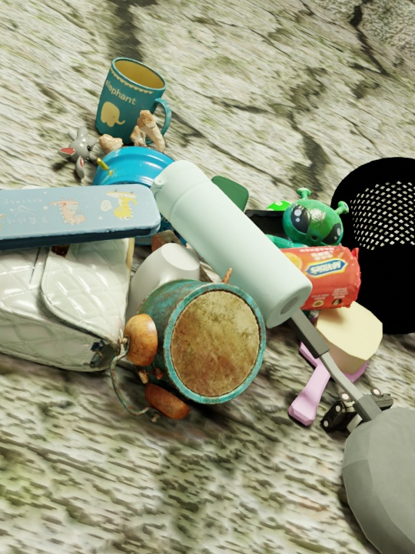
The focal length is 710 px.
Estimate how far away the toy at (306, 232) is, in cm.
93.3
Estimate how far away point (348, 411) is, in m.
0.768
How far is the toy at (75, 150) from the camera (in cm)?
94.5
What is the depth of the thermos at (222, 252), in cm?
74.7
